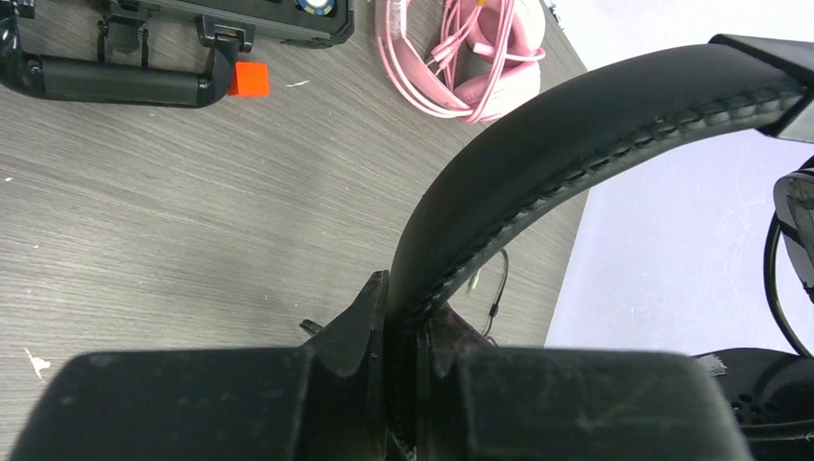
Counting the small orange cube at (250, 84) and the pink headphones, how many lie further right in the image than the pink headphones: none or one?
none
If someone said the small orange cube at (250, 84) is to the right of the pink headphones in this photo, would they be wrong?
yes
